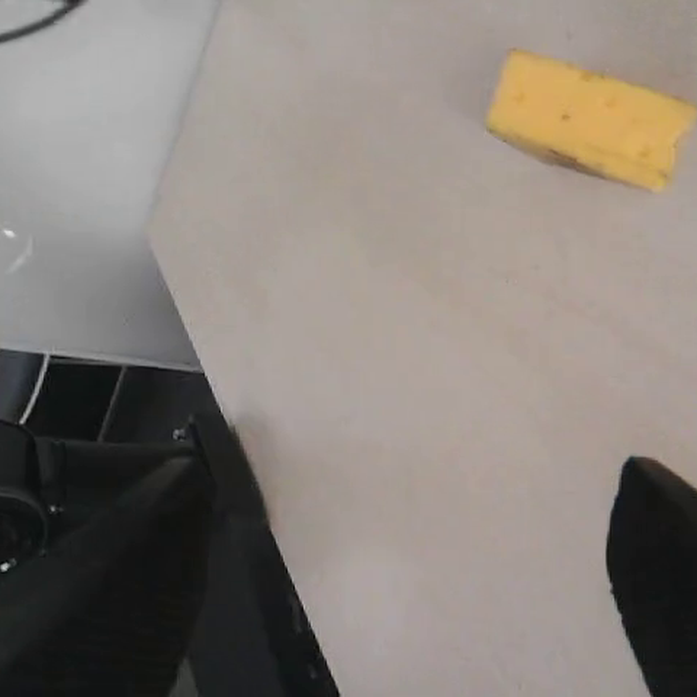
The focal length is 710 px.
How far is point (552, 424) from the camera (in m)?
0.292
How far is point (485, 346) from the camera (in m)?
0.336
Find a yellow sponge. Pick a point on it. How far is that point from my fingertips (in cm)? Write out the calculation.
Where the fingertips would meet: pixel (408, 509), depth: about 12.0 cm
Yellow sponge: pixel (591, 119), depth: about 26.6 cm
Ahead = object depth - fingertip depth = 26.6 - 12.0 = 14.6 cm
Right of the fingertips: about 6.7 cm
Down from the fingertips: about -10.6 cm
Total distance = sqrt(ahead^2 + right^2 + down^2) = sqrt(14.6^2 + 6.7^2 + (-10.6)^2) = 19.2 cm
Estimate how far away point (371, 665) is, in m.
0.355
